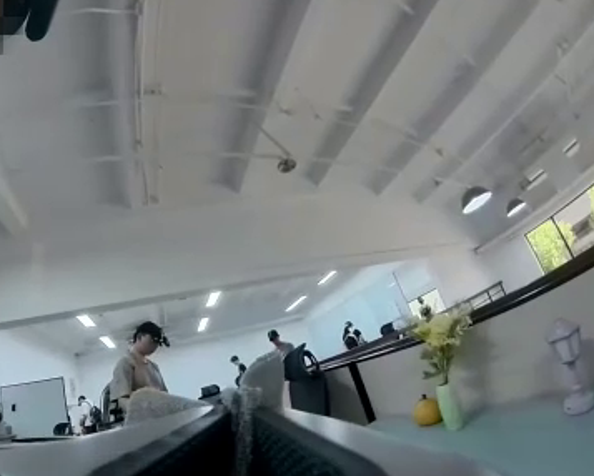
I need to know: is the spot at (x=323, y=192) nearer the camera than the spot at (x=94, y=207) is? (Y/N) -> N.
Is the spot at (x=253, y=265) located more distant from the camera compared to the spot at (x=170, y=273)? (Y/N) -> Y.
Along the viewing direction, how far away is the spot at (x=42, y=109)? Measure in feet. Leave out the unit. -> 4.5
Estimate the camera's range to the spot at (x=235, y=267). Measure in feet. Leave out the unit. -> 9.4
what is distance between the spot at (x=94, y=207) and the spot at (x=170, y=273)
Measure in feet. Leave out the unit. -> 4.4
